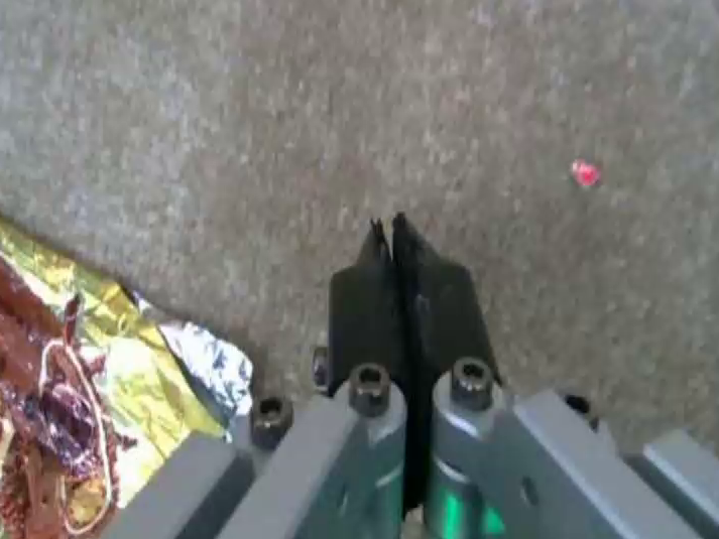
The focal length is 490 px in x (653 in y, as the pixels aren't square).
point-to-point distance the point at column 186, row 22–the wrapper at column 10, row 379: 10.4 centimetres
camera-to-wrapper at column 10, row 379 distance: 15.4 centimetres
estimated 3D distance, the point at column 447, row 91 to the point at column 291, row 59: 4.9 centimetres
depth separation the point at column 677, row 378 to the point at column 186, row 22: 2.5 centimetres
the point at column 525, row 312 distance from the point at column 677, row 378: 4.0 centimetres
the point at column 652, row 10 depth value: 14.0 centimetres
